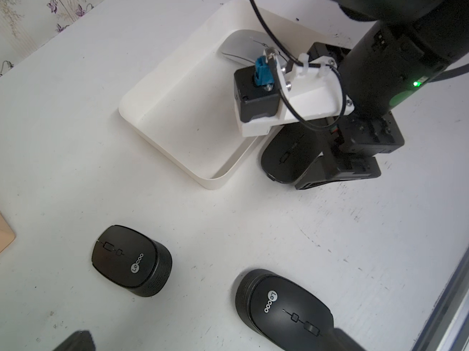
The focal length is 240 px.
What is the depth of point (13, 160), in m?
0.368
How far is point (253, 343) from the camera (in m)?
0.251
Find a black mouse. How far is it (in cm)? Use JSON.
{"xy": [278, 308], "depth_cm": 23.3}
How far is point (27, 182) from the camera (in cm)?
35.0
